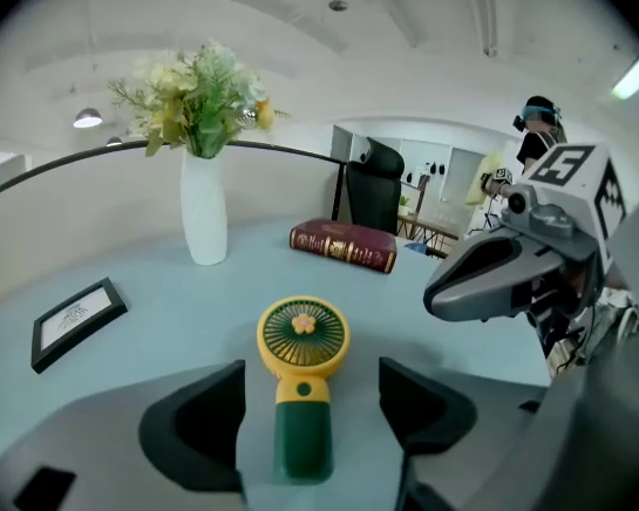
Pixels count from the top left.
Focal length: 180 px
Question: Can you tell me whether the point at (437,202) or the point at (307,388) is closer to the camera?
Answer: Of the point at (437,202) and the point at (307,388), the shallower in depth is the point at (307,388).

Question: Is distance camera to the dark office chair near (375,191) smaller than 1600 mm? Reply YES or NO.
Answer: YES

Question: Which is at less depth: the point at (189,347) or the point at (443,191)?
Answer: When the point at (189,347) and the point at (443,191) are compared by distance to the camera, the closer is the point at (189,347).

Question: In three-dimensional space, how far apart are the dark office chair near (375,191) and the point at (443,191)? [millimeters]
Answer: Taking depth into account, the dark office chair near (375,191) and the point at (443,191) are 3835 mm apart.

